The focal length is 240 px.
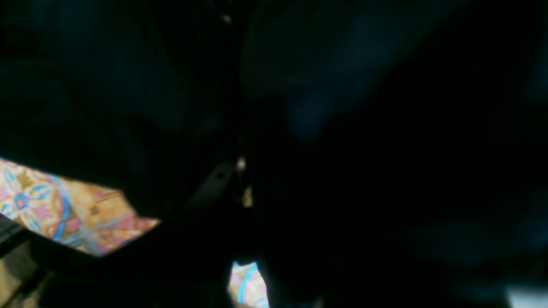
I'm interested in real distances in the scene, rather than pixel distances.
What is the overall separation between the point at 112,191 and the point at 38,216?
7.3cm

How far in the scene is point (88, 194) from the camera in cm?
19.8

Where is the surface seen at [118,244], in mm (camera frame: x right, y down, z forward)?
(-140, 81, 210)

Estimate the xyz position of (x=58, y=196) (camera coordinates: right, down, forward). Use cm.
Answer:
(-18.4, 3.6, 19.8)

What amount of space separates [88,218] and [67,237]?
0.03m

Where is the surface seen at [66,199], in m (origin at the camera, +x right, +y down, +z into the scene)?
(-0.178, 0.038, 0.199)

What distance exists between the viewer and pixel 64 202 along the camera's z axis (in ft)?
0.66

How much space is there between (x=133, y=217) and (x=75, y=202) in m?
0.05

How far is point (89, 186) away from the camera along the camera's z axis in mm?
197

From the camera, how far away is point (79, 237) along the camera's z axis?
0.681 ft

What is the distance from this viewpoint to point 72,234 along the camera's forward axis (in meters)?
0.21

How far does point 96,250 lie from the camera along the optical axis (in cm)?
21.1

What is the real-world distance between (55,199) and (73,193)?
0.02 m

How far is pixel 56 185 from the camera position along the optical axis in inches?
7.71

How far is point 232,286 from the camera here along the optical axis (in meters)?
0.22

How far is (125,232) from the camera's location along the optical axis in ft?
0.68
